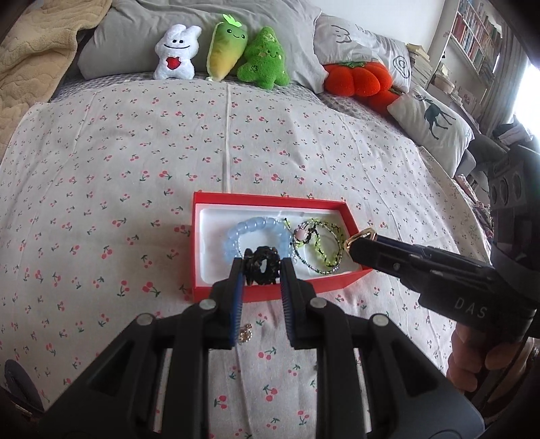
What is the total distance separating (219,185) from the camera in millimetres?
265

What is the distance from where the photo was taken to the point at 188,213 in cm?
23.1

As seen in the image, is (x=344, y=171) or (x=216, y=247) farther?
(x=344, y=171)

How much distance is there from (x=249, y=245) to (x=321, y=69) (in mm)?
761

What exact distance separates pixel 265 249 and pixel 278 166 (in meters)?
0.211

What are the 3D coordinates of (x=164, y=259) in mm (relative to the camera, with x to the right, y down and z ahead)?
(-97, 47, 188)

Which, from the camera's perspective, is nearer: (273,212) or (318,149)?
(273,212)

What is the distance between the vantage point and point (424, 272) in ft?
0.266

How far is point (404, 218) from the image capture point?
0.339 meters

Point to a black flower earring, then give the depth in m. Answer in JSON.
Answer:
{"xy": [263, 265], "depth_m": 0.115}

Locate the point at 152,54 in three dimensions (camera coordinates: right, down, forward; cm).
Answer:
(-31.3, -45.5, 40.5)

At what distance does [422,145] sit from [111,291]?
967 millimetres

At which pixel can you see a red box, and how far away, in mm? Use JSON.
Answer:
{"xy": [199, 242], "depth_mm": 173}

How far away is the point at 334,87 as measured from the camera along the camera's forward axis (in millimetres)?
675

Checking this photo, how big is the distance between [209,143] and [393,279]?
0.353 metres

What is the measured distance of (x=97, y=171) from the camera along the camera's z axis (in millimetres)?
224

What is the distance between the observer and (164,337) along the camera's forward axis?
6.2 centimetres

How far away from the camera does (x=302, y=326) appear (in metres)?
0.069

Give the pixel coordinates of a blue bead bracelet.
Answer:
[243,229]

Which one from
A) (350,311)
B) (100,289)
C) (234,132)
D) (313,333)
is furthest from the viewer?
(234,132)
